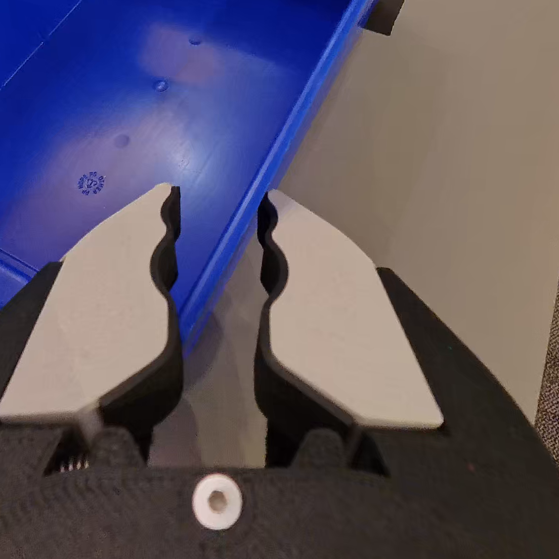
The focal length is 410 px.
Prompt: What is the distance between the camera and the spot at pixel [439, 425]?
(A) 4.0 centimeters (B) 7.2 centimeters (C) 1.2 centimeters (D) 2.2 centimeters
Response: B

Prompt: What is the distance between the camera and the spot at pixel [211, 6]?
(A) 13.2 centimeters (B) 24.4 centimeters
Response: B

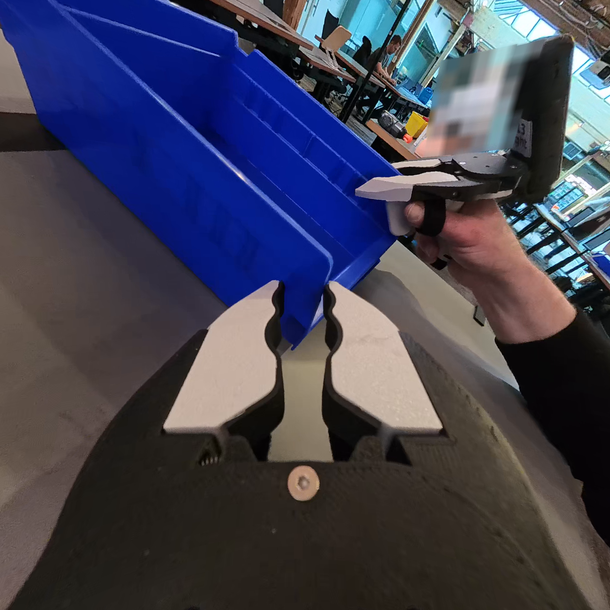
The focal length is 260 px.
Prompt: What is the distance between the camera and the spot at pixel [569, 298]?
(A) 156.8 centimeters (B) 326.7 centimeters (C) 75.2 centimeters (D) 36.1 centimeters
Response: B

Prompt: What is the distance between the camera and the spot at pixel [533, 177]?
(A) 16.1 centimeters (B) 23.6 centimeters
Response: B

